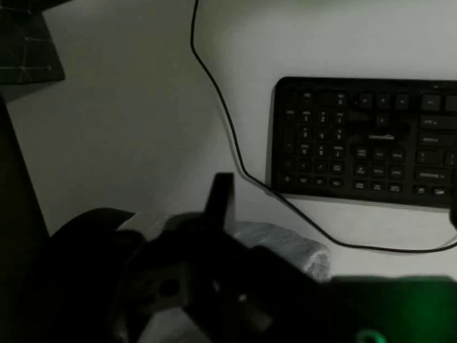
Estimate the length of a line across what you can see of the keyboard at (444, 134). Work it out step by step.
Real size ≈ 13.8 cm
Endpoints: (442, 207), (446, 81)
Size in the image = √((446 − 442)² + (207 − 81)²) = 126 px
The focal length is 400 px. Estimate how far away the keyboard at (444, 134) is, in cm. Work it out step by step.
Distance = focal length × real size ÷ size in the image = 400 × 13.8 ÷ 126 = 43.8 cm
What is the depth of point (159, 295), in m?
0.11
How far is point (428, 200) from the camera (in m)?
0.45
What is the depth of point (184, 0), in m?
0.50
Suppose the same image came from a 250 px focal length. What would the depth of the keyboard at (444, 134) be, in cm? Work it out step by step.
Distance = focal length × real size ÷ size in the image = 250 × 13.8 ÷ 126 = 27.4 cm
